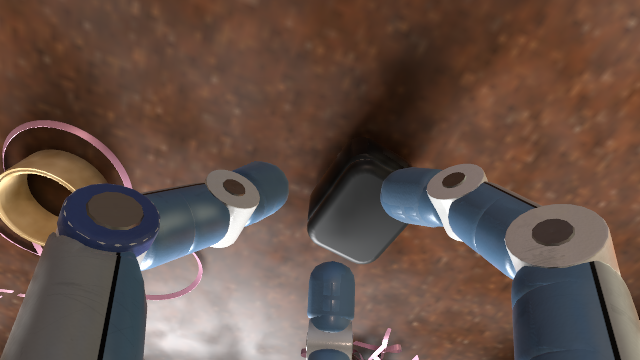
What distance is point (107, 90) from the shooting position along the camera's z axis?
15.8 centimetres

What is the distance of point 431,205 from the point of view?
0.11 metres

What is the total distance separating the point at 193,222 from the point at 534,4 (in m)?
0.14

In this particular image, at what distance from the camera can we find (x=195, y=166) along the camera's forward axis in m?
0.18

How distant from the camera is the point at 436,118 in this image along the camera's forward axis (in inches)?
6.32

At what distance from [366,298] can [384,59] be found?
13.5cm

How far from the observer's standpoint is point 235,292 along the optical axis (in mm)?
217

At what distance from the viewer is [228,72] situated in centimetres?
15.3

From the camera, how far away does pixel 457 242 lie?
194 mm

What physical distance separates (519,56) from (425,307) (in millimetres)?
144

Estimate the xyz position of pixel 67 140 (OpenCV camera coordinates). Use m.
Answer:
(-0.116, -0.018, 0.171)

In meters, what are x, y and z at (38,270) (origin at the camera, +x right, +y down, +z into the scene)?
(-0.048, 0.015, 0.063)

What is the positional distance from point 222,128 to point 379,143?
0.07 metres

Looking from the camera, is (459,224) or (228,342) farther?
(228,342)

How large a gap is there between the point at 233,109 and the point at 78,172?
7.7cm

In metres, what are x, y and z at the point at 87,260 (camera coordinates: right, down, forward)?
(-0.040, 0.014, 0.063)

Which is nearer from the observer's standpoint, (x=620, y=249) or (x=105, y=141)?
(x=105, y=141)

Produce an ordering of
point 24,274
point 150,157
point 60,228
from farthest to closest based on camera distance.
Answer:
point 24,274, point 150,157, point 60,228

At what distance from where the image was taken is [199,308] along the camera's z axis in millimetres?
224

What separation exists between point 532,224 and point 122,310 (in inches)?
3.10

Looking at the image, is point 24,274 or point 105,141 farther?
point 24,274

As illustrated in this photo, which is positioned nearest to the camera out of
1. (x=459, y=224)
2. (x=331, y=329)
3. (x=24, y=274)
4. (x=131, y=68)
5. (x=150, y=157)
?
(x=459, y=224)

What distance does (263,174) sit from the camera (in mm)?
116
